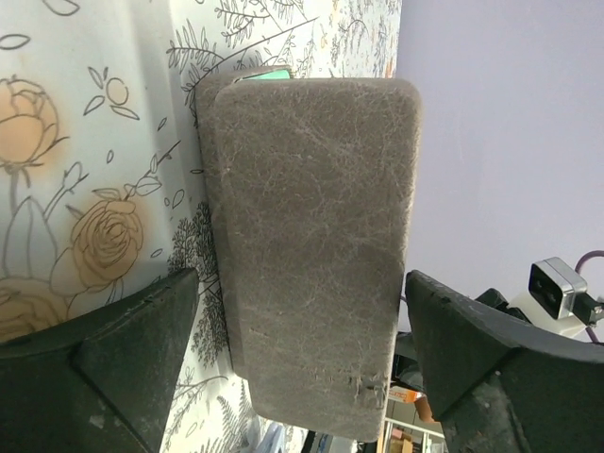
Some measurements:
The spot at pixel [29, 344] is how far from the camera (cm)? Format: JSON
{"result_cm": 7.1}

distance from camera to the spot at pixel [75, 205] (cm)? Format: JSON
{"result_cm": 9.8}

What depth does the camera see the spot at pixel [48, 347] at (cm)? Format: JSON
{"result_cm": 7.0}

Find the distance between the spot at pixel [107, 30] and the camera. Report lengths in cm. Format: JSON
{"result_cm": 9.9}

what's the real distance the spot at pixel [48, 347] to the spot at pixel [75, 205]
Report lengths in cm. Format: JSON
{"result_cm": 4.2}

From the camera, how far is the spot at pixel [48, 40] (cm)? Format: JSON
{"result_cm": 8.5}

